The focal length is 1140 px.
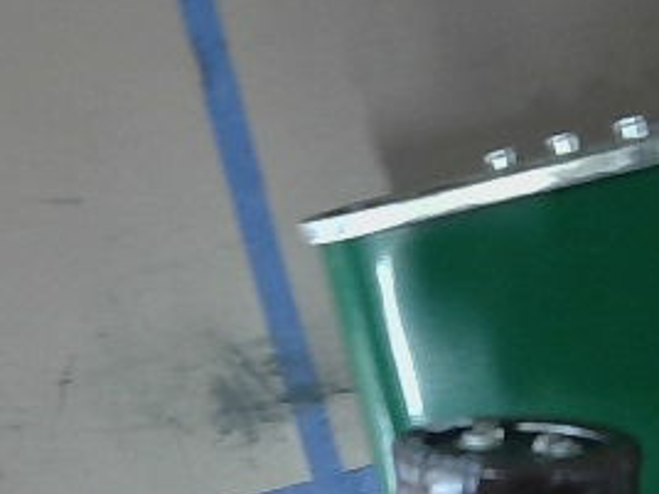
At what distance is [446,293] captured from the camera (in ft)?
0.825

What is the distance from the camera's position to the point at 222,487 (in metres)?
0.342

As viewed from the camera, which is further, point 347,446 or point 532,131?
point 347,446

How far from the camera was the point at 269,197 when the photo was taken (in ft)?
1.074

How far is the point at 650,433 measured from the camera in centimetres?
24.9

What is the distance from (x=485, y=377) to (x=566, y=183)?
4.7 cm

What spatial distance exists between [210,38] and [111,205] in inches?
2.20

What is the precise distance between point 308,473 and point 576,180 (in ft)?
0.455

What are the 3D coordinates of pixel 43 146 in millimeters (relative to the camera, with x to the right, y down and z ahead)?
(-81, -28, 337)

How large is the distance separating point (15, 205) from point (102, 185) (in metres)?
0.027

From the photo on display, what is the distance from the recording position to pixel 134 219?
33.5 centimetres

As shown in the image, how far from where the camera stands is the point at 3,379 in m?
0.350

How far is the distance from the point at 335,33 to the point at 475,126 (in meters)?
0.046

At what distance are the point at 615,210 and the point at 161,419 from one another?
0.530 ft

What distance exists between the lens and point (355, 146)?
321 millimetres

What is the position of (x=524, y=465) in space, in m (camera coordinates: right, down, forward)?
(0.022, 0.025, 0.125)

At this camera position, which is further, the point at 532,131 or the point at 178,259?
the point at 178,259

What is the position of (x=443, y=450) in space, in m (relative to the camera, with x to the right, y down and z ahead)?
(0.013, 0.024, 0.131)

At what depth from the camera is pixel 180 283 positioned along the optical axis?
33.6 cm

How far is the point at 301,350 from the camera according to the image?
1.088 feet

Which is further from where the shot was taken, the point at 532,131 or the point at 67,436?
the point at 67,436
